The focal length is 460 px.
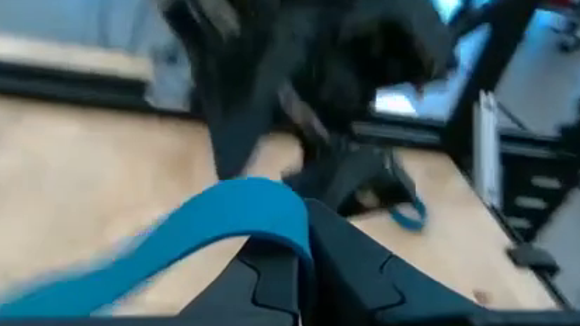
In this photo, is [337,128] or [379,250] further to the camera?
[337,128]

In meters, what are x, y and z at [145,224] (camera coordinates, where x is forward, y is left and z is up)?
(0.428, 0.139, -0.058)

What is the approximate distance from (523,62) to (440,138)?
3.361 meters

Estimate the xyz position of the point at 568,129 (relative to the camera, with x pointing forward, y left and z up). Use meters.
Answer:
(0.748, -0.435, 0.053)

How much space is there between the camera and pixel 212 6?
0.218 metres

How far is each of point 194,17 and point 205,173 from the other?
298 mm

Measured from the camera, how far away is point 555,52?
3.993 m

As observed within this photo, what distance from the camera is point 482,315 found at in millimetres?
38

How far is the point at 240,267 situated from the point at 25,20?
9.876 feet

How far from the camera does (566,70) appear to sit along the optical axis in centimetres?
360.5

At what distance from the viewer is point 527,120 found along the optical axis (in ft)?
8.793

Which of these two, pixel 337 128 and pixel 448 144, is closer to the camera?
pixel 337 128

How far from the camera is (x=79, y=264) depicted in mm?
374

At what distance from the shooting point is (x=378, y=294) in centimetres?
6.5

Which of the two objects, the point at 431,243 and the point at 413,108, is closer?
the point at 431,243

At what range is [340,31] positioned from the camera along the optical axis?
0.251 meters

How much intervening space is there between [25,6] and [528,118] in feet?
10.186
